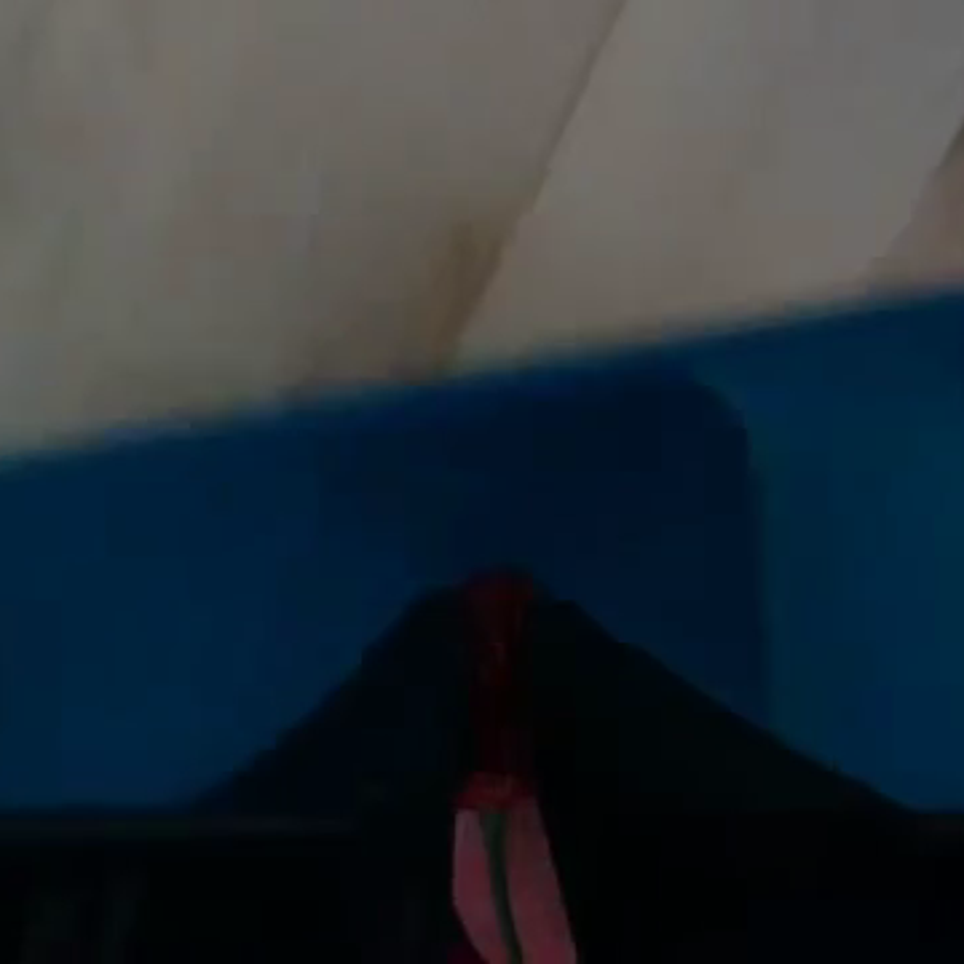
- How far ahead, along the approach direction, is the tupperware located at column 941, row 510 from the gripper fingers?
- 21 millimetres
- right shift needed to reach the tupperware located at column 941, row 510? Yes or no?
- Yes
